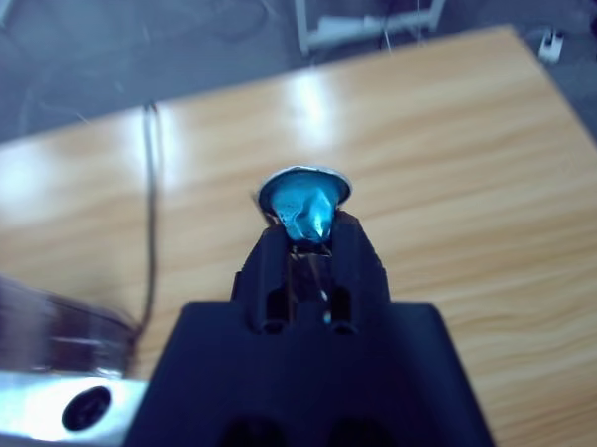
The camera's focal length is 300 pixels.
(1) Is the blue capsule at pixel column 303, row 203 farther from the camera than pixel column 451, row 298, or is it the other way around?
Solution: Pixel column 451, row 298.
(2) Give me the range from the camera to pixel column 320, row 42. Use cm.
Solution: 161.2 cm.
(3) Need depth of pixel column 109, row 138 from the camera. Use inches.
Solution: 18.7 in.
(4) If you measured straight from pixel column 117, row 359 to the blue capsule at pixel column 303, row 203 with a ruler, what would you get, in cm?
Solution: 30.6 cm.
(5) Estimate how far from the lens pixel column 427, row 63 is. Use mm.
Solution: 463 mm.
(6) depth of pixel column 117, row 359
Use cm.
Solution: 30.0 cm.
